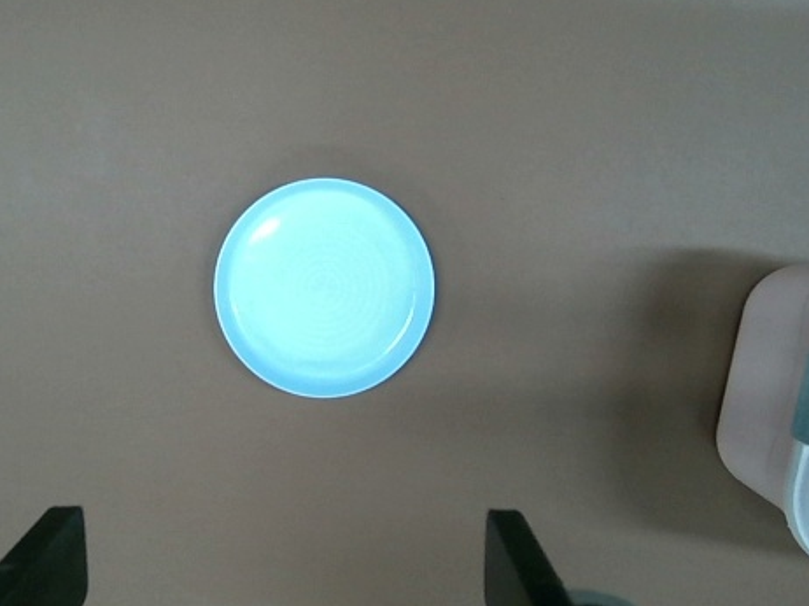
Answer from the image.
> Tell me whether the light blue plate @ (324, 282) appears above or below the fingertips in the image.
above
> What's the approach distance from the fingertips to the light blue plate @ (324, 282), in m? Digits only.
0.426
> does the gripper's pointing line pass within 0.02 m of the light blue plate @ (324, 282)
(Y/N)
N
